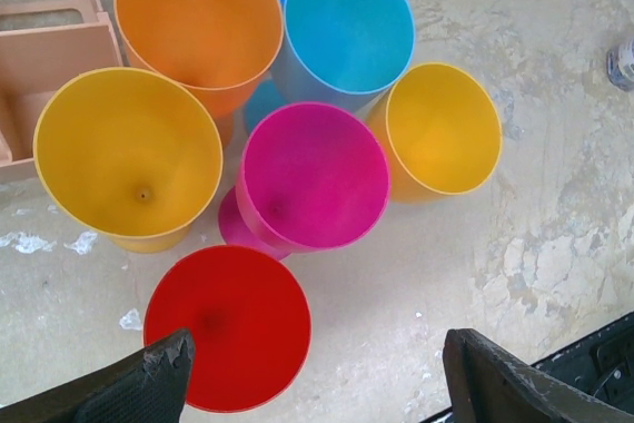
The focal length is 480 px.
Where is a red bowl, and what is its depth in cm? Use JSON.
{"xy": [230, 296], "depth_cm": 30.0}
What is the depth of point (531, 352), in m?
0.510
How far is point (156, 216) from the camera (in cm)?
31.7
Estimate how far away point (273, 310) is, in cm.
27.9
